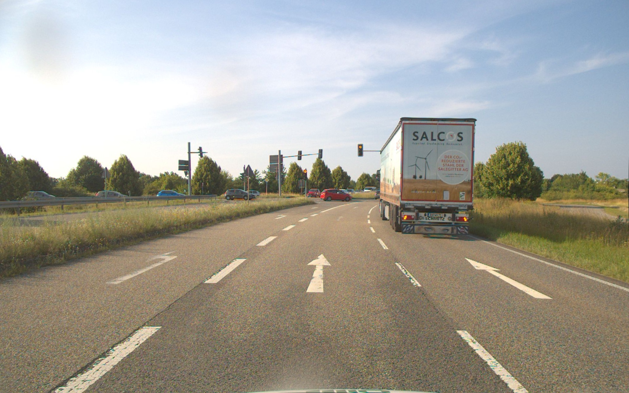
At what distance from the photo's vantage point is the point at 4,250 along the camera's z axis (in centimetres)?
971

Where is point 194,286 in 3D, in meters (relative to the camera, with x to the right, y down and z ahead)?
(-2.01, 1.43, 8.52)

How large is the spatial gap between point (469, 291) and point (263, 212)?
27399 millimetres

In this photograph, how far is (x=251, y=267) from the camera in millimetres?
10695

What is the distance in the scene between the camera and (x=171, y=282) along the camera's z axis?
8839 mm

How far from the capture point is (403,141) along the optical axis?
1830 centimetres

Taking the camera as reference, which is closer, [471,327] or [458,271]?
[471,327]

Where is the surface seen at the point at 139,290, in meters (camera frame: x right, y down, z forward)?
(-2.76, 1.42, 8.10)

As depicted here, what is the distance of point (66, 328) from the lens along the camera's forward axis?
5.87 metres

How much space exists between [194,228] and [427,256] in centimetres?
1059

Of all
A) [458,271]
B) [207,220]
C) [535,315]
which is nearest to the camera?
[535,315]

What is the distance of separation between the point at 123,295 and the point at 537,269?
327 inches

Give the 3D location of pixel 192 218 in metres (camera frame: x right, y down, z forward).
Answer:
(-5.16, 0.97, 21.52)

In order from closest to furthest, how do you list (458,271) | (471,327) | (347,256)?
(471,327)
(458,271)
(347,256)

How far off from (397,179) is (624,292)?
38.7 ft

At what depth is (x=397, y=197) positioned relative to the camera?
19467 millimetres

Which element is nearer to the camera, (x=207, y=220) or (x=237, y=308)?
(x=237, y=308)

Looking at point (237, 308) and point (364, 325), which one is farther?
point (237, 308)

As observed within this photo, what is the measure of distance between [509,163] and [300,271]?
181 ft

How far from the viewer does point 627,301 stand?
7.93 meters

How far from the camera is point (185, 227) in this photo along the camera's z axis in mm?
19923

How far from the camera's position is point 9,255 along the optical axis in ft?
32.4

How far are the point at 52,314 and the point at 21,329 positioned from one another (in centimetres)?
57
